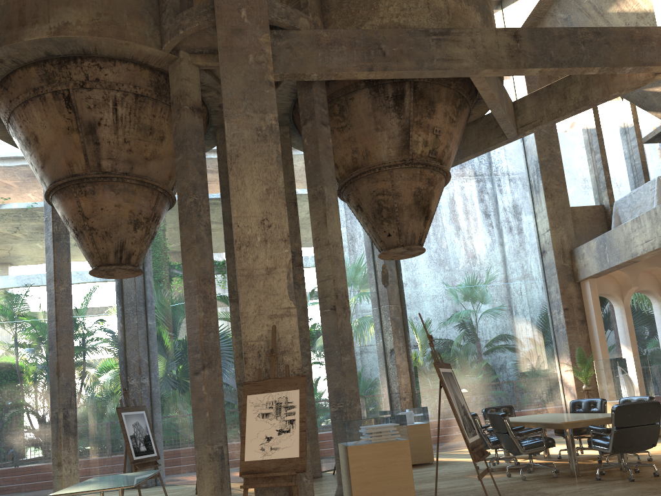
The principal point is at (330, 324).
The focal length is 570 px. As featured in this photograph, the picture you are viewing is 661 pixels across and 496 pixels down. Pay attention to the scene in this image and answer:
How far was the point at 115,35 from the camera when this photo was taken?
762cm

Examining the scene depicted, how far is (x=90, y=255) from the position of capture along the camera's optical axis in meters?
8.79

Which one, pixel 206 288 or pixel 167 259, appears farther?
pixel 167 259

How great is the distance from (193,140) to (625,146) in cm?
4751

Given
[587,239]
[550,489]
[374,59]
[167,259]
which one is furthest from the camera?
[167,259]

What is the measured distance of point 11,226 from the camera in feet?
141

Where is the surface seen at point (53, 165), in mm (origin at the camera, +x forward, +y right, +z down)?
(8391, -4101, -2362)

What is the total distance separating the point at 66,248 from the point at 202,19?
16.8ft

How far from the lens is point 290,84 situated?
908 centimetres

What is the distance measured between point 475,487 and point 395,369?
4914 mm

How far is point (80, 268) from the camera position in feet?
78.2

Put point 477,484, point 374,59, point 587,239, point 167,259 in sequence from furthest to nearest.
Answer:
point 167,259 > point 587,239 > point 374,59 > point 477,484

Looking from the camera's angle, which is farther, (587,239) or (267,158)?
(587,239)

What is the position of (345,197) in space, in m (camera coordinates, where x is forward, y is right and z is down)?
(9.86, 0.26, -2.20)

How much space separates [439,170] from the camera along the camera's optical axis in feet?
30.7

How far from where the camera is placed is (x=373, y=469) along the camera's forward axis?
21.4 feet

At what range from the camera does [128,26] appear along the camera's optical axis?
7718 millimetres

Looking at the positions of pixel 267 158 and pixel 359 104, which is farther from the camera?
pixel 359 104

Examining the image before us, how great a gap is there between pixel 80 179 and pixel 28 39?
1.86 metres

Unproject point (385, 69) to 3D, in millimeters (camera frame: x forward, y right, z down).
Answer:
(7878, 766, -3544)

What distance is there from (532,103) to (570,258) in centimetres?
387

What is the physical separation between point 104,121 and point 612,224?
32.5 feet

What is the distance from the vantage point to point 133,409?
946 cm
